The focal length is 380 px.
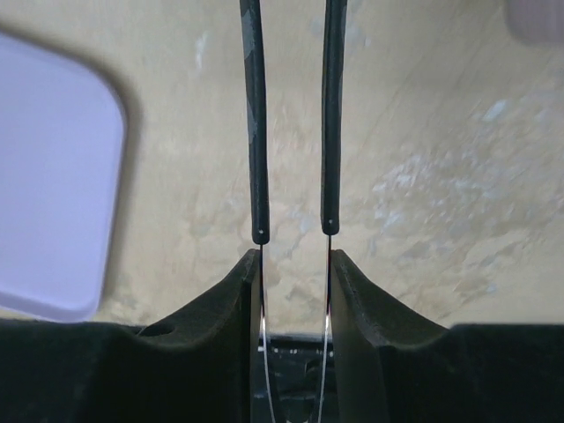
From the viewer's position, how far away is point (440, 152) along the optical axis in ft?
0.834

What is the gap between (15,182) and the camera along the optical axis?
282mm

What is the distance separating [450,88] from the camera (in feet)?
0.770

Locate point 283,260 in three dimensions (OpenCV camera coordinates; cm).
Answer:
(0.1, 3.9, 30.5)

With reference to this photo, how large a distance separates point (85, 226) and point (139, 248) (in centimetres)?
4.2

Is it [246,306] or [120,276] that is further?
[120,276]

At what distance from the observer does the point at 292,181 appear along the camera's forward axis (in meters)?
0.272

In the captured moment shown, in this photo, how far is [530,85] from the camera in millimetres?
231

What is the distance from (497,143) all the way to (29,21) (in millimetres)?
301

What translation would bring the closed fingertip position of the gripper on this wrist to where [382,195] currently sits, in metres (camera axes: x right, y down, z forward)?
(0.066, -0.029, 0.123)

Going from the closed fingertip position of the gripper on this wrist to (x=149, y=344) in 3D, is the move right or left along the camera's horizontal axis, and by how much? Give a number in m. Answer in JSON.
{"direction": "left", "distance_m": 0.020}

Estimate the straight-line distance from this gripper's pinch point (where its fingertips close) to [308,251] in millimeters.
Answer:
151

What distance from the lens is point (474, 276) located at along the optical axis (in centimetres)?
30.1

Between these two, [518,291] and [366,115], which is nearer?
[366,115]

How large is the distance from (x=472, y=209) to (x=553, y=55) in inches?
4.27

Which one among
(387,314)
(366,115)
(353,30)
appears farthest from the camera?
(366,115)

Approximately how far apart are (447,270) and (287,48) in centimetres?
20.7

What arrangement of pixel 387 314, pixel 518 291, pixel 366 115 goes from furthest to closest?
pixel 518 291, pixel 366 115, pixel 387 314

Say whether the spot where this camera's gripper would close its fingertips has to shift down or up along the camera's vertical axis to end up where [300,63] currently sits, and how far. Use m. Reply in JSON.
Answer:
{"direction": "up", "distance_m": 0.108}

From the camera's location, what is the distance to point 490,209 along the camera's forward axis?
0.892ft

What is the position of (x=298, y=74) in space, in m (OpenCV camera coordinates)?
(0.010, -0.084, 0.237)

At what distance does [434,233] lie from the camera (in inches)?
11.21

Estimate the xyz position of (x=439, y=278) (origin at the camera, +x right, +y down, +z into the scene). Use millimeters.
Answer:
(128, 54, 304)

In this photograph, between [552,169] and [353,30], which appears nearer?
[353,30]

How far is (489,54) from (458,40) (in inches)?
0.83

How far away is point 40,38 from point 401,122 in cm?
22.8

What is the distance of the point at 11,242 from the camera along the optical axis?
308mm
